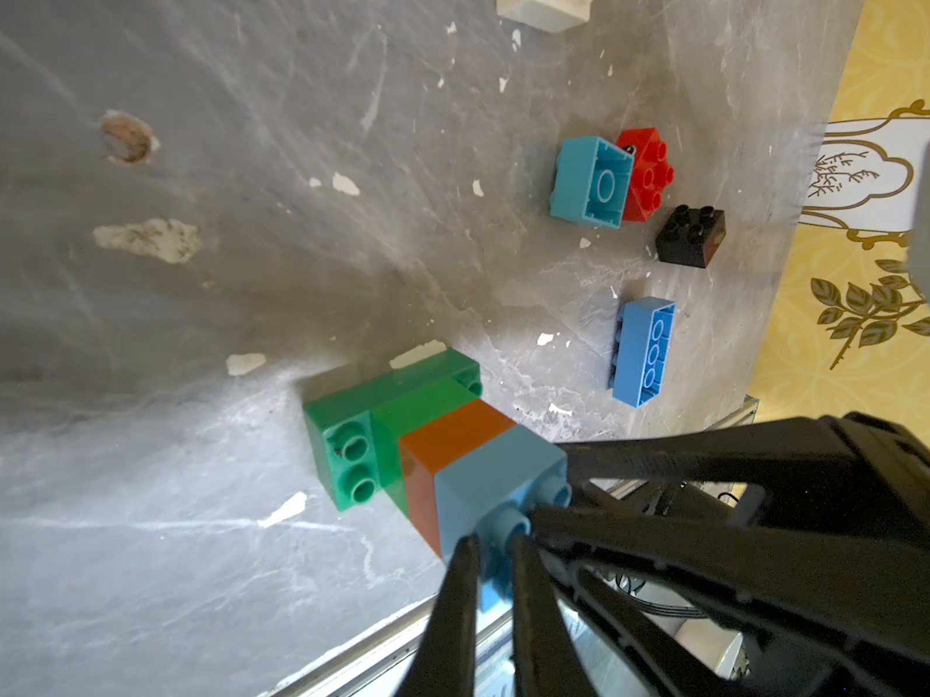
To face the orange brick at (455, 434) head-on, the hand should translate one centimetre to the left and one centimetre up.
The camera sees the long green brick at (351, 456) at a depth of thirteen centimetres.
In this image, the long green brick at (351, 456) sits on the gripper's left.
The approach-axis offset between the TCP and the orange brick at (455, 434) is three centimetres.
